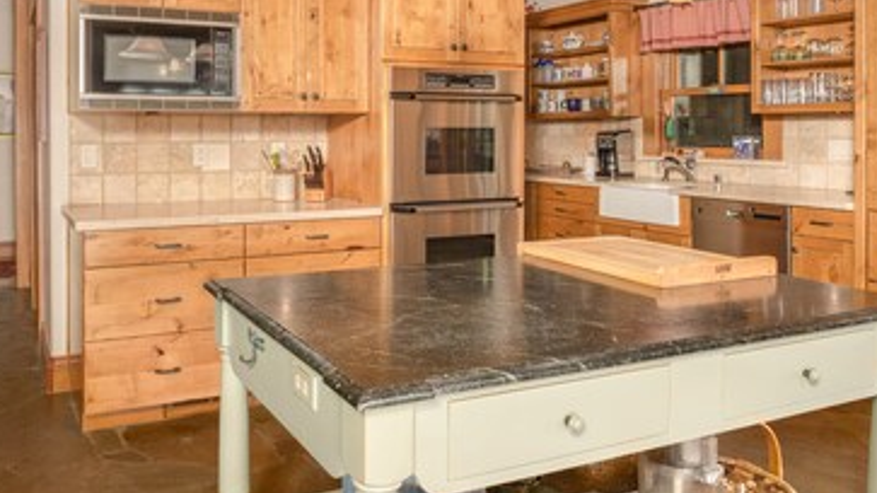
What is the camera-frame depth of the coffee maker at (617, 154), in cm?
558.2
